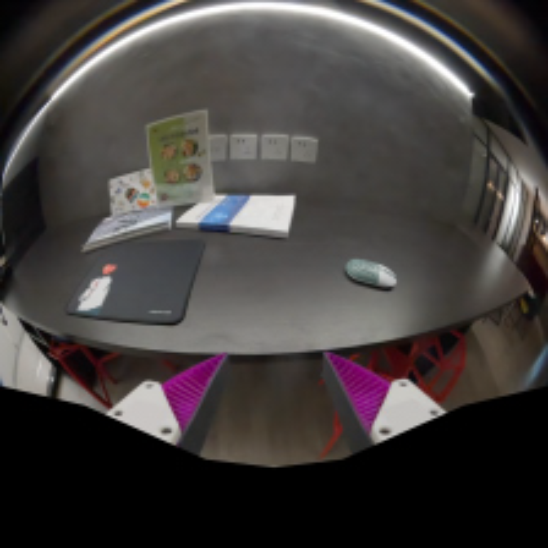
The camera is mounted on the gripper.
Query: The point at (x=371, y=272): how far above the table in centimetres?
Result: 2.2
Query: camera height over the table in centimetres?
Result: 24.2
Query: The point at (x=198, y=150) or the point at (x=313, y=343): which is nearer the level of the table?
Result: point at (x=313, y=343)
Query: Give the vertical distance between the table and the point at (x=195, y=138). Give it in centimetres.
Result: 23.4
